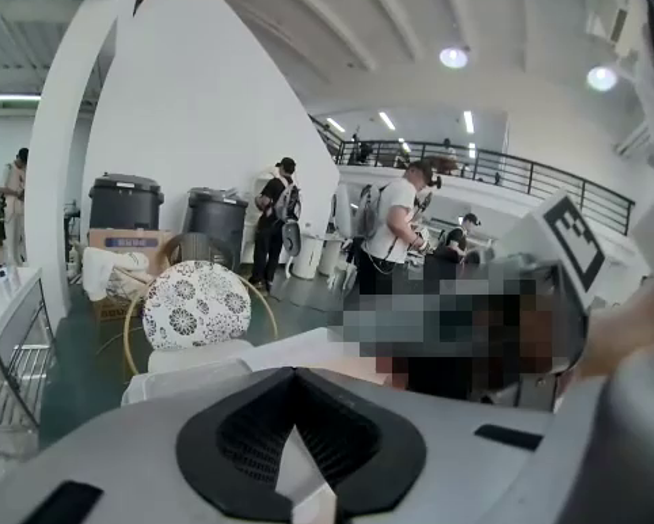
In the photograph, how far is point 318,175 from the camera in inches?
140.07

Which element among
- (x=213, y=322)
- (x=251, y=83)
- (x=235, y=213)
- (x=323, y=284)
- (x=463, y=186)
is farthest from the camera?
(x=463, y=186)

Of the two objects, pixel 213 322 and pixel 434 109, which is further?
pixel 434 109

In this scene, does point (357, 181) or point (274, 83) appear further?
point (357, 181)

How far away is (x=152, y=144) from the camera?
1464 mm

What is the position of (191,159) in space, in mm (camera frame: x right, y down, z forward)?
(-1453, -1175, 1842)

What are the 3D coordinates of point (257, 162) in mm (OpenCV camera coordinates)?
(-904, -1368, 2516)

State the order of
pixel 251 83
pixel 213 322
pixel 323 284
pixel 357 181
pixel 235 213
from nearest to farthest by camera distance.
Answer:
pixel 213 322, pixel 235 213, pixel 251 83, pixel 323 284, pixel 357 181

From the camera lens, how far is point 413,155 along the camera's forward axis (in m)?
5.234

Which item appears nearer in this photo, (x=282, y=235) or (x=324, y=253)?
(x=282, y=235)

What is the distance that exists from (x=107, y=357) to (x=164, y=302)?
893 mm

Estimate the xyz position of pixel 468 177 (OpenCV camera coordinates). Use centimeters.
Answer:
(361.1, -211.0, 463.1)

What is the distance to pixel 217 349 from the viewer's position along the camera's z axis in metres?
0.648

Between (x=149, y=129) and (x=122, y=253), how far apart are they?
1.411m

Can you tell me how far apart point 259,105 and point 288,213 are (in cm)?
159.9

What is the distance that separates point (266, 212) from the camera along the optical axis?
7.353 feet

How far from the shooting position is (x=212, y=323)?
0.646 metres

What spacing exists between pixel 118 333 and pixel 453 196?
5952 mm

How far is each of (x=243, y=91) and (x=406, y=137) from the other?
5.510 m

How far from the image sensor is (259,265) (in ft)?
7.865

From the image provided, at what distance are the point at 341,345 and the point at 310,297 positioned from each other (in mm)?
2132

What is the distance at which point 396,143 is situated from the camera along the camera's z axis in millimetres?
5480

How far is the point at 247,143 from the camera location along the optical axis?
7.609 feet
